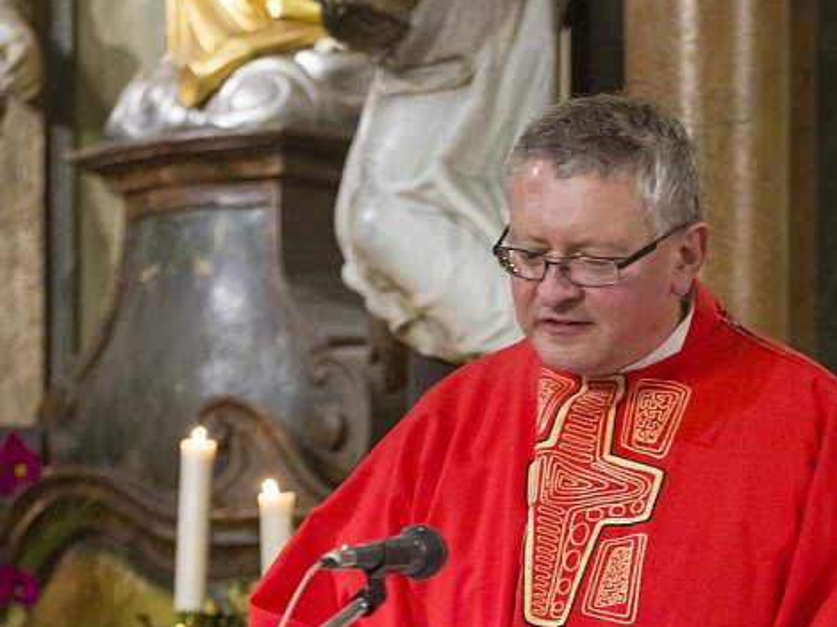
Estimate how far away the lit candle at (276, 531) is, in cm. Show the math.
Edges: (265, 479), (264, 574)
Physical size parallel to the image plane ≈ 17.1 cm
Apparent size = √((265 - 264)² + (574 - 479)²) = 95 px
Focal length ≈ 5230 px
Distance = focal length × physical size / apparent size = 5230 × 17.1 / 95 = 941.4 cm
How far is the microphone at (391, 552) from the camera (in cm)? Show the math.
Edges: (320, 560), (447, 559)
Physical size parallel to the image plane ≈ 12.8 cm
Apparent size = √((447 - 320)² + (560 - 559)²) = 127 px
Distance = focal length × physical size / apparent size = 5230 × 12.8 / 127 = 527.1 cm
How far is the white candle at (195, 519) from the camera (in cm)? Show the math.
Edges: (198, 426), (190, 613)
Physical size parallel to the image plane ≈ 33.6 cm
Apparent size = √((198 - 190)² + (613 - 426)²) = 187 px
Distance = focal length × physical size / apparent size = 5230 × 33.6 / 187 = 939.7 cm
